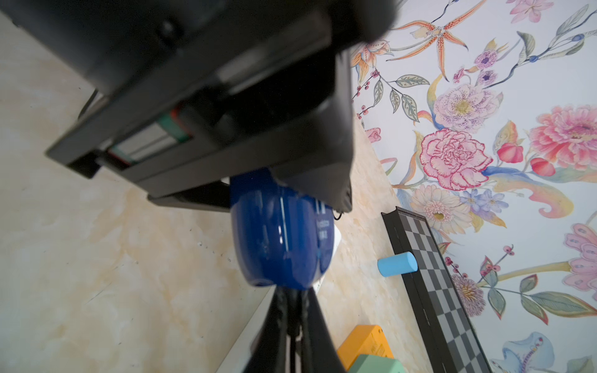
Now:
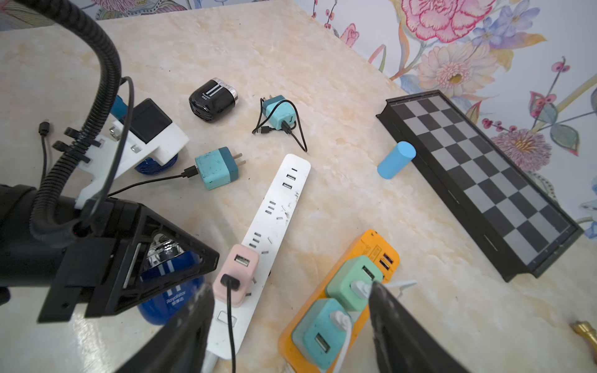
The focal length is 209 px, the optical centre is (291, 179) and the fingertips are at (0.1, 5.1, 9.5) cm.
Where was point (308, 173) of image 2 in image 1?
[337, 245]
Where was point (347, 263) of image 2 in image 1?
[372, 359]
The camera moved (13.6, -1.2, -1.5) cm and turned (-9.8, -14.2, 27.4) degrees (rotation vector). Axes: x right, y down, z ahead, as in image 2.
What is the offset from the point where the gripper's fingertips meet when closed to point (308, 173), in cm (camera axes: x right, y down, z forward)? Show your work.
Match in image 1: (337, 245)
Lens distortion: small
With the camera's turn undone = (337, 245) rotated by (9.8, 14.2, -27.4) degrees = (411, 170)
Parallax in x = 411 - 308 = 103 px
Pixels from centre = 411 - 291 = 120 px
Depth = (focal length · move right - pixels from centre · move ahead) / parallax = (209 · 13.6 - 120 · (-1.5)) / 103 = (2842.4 - (-180)) / 103 = 3022.4 / 103 = 29.3 cm
Right of the camera = (x - centre x) · depth / focal length = (308 - 291) · 29.3 / 209 = 2.4 cm
Down from the camera = (y - centre y) · depth / focal length = (173 - 179) · 29.3 / 209 = -0.8 cm
Offset = (right, down, depth) - fingertips = (2.4, -0.8, 29.3) - (0.1, 5.1, 9.5) = (2.3, -5.9, 19.8) cm
Between the fingers? no
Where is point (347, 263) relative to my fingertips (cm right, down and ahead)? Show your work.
Match in image 1: (372, 359)
Lens distortion: small
With the camera's turn undone = (372, 359) rotated by (9.8, 14.2, -27.4) degrees = (499, 260)
Parallax in x = 499 - 347 = 152 px
Pixels from centre = 499 - 291 = 208 px
Depth = (focal length · move right - pixels from centre · move ahead) / parallax = (209 · 13.6 - 208 · (-1.5)) / 152 = (2842.4 - (-312)) / 152 = 3154.4 / 152 = 20.8 cm
Right of the camera ≈ 5.6 cm
Down from the camera ≈ 7.8 cm
Offset = (right, down, depth) - fingertips = (5.6, 7.8, 20.8) - (0.1, 5.1, 9.5) = (5.5, 2.7, 11.3) cm
Between the fingers? no
